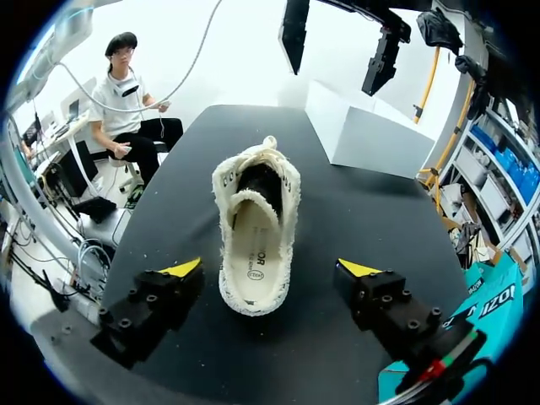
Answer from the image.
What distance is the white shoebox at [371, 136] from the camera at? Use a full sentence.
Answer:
The white shoebox at [371, 136] has a depth from the camera of 31.7 cm.
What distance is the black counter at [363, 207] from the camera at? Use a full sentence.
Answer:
The black counter at [363, 207] has a depth from the camera of 29.8 cm.
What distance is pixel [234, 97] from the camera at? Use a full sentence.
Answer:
Pixel [234, 97] has a depth from the camera of 126.9 cm.
